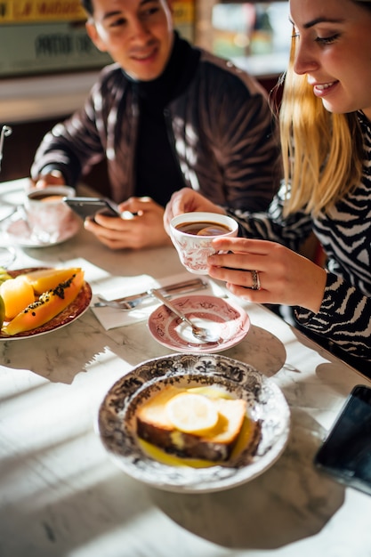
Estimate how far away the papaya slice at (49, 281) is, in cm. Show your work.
Edges: (29, 284), (81, 269)
Actual size across the view ~ 12.9 cm
Apparent size = sqrt((81 - 29)**2 + (284 - 269)**2) = 54 px
Focal length ~ 530 px
Distance from the camera = focal length * actual size / apparent size = 530 * 12.9 / 54 = 126.6 cm
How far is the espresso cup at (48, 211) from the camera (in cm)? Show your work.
Edges: (52, 186), (52, 244)
Actual size across the view ~ 17.6 cm
Apparent size = 244 - 186 = 58 px
Distance from the camera = focal length * actual size / apparent size = 530 * 17.6 / 58 = 160.8 cm
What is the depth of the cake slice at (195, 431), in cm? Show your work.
Edges: (135, 426), (255, 426)
Actual size across the view ~ 18.4 cm
Apparent size = 255 - 135 = 120 px
Distance from the camera = focal length * actual size / apparent size = 530 * 18.4 / 120 = 81.3 cm
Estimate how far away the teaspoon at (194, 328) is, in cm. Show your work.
Edges: (150, 291), (216, 342)
Actual size across the view ~ 18.0 cm
Apparent size = sqrt((216 - 150)**2 + (342 - 291)**2) = 83 px
Distance from the camera = focal length * actual size / apparent size = 530 * 18.0 / 83 = 114.9 cm
